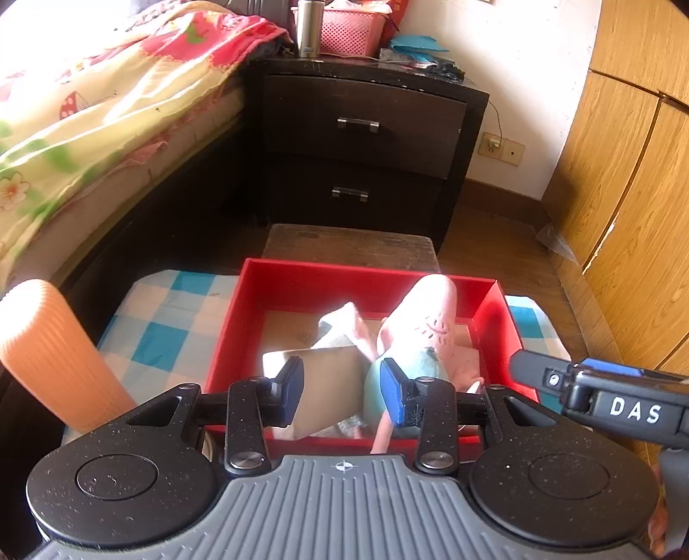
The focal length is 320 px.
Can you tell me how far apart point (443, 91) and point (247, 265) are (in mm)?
559

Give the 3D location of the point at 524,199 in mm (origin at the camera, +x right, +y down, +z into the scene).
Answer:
(702, -358, 1078)

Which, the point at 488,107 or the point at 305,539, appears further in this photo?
the point at 488,107

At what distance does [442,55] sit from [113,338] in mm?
1101

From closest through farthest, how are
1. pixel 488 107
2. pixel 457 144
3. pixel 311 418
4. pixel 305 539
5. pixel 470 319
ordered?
pixel 305 539
pixel 311 418
pixel 470 319
pixel 457 144
pixel 488 107

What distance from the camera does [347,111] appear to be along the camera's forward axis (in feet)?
2.057

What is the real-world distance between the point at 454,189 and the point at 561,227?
0.515 m

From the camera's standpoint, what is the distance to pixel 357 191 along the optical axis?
0.775 meters

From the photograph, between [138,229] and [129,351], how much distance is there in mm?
201

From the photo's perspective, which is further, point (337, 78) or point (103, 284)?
point (337, 78)

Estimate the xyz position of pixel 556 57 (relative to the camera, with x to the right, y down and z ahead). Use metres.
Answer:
(0.710, -0.785, 0.679)

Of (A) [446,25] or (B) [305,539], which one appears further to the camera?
(A) [446,25]

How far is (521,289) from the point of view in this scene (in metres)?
0.854

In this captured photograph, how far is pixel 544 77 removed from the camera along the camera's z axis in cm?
74.8

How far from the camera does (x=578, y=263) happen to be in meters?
0.792

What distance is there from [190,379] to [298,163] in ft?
1.996

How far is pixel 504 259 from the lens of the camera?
0.948m

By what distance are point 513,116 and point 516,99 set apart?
65 mm

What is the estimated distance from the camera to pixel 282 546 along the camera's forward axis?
0.125ft

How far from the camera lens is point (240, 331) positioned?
0.295 m

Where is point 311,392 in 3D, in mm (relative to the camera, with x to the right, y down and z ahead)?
(-22, 68, 211)

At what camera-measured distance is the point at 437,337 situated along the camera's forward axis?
268 mm

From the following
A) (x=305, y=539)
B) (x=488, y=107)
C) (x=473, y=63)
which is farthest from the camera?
(x=488, y=107)
